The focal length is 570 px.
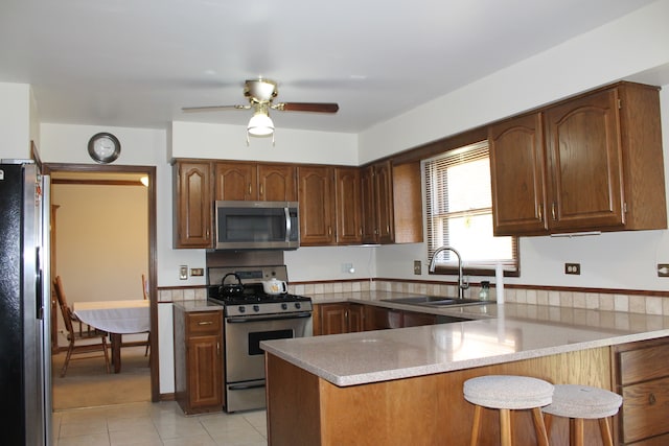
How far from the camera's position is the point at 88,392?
17.9ft

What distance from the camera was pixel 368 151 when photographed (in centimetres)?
527

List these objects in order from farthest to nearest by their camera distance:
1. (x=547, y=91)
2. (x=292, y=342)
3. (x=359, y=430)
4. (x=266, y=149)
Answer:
(x=266, y=149) > (x=547, y=91) > (x=292, y=342) > (x=359, y=430)

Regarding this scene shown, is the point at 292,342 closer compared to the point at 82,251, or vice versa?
the point at 292,342

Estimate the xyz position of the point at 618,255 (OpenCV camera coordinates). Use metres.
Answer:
(1.63, 0.19, 3.29)

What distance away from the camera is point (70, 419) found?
4570 mm

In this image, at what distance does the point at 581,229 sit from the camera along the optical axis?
3145 mm

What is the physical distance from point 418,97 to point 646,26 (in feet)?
5.63

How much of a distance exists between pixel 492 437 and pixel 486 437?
0.04 meters

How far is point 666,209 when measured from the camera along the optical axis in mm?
3010

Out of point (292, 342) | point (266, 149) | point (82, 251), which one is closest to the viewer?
point (292, 342)

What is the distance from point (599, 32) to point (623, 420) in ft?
6.43

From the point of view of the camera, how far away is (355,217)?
5.40 metres

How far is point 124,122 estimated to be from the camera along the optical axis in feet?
15.8

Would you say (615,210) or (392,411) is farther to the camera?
(615,210)

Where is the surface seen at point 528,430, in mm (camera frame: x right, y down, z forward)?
(864, 927, 2549)

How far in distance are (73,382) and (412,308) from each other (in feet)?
12.5

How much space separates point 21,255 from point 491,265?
3.11 metres

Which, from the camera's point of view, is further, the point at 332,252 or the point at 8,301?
the point at 332,252

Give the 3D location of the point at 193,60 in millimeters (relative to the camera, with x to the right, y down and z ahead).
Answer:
(-818, -949, 3328)

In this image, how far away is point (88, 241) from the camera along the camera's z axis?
830cm

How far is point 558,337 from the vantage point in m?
2.52

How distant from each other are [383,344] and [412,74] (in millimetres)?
1964
